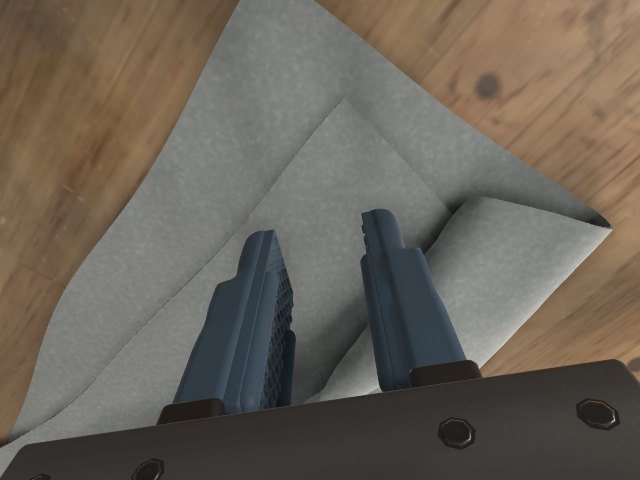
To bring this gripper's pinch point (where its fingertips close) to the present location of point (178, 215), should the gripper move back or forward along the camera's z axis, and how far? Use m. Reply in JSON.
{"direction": "forward", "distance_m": 0.021}

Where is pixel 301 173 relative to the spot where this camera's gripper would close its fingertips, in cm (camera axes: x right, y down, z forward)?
(-0.9, -3.1, 1.2)

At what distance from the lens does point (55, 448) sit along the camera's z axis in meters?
0.069

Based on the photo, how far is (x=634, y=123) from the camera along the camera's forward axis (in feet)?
0.521

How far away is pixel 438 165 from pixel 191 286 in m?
0.115

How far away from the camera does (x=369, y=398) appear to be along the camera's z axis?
6.5 cm

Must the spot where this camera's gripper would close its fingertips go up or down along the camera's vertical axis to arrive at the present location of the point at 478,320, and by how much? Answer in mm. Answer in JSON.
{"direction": "down", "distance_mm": 27}

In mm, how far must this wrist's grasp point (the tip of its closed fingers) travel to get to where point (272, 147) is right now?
45

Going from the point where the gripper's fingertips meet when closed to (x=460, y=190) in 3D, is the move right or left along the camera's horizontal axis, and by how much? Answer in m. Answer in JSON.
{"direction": "right", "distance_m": 0.053}

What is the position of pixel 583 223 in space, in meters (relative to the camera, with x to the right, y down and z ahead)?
(0.095, -0.006, 0.157)

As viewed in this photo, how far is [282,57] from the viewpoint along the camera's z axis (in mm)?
147

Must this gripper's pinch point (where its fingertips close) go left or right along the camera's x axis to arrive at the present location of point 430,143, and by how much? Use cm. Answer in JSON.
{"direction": "right", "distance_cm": 3.9}

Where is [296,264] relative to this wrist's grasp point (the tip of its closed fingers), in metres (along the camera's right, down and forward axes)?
(-0.012, 0.005, 0.032)

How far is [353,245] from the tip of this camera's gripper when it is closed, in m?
0.030

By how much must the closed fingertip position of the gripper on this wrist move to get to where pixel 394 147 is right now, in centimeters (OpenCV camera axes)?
(2.6, -4.0, 0.9)

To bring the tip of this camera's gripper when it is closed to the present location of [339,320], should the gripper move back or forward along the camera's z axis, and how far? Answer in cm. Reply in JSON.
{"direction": "forward", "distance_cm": 4.6}

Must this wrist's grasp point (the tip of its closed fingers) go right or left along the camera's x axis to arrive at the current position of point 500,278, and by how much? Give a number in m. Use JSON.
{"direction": "right", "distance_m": 0.068}

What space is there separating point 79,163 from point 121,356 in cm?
9.6

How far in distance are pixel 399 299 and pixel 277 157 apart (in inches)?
3.39

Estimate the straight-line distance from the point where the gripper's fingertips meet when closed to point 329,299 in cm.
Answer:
4.6
